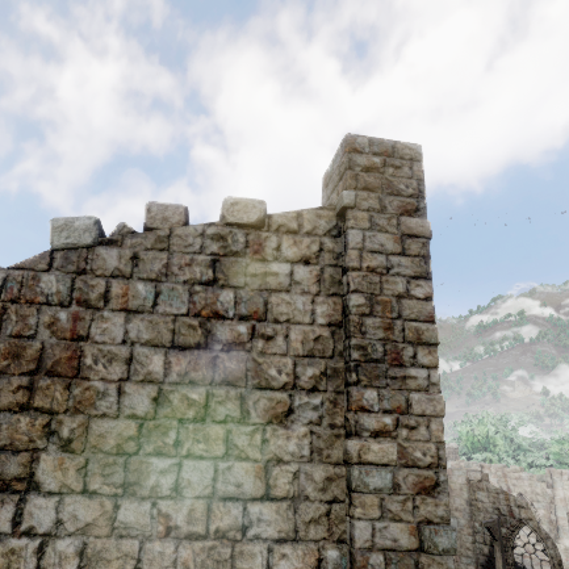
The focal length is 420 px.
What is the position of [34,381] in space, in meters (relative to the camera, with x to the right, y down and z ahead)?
(-3.25, 1.26, 5.07)

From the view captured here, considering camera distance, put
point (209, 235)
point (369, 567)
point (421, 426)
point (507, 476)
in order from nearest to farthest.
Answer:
1. point (369, 567)
2. point (421, 426)
3. point (209, 235)
4. point (507, 476)

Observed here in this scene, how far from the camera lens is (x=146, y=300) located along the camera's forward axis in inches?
226

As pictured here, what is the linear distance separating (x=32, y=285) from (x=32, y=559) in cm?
340

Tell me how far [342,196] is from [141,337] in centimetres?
365

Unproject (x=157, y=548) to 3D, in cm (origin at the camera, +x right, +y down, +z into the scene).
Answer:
(-156, 324, 481)

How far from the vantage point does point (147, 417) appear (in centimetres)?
526

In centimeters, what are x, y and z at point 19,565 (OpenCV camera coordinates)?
(-310, 329, 440)

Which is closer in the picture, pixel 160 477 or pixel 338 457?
pixel 160 477

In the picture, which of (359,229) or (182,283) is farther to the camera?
(359,229)

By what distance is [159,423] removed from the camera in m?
5.27

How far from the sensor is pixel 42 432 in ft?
16.1

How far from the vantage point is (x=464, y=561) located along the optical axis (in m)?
20.7

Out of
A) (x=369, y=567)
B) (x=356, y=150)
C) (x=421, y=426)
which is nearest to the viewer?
(x=369, y=567)

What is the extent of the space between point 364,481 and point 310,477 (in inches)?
27.1

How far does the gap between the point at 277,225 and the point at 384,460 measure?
144 inches

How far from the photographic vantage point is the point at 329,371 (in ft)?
19.8

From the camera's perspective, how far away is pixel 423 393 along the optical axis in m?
5.94

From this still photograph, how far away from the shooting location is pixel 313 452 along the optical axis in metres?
5.63

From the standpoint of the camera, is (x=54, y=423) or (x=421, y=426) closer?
(x=54, y=423)

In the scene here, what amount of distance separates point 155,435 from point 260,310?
7.34ft

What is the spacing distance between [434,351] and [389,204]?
2.32 m

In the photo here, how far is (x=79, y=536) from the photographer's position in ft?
15.3
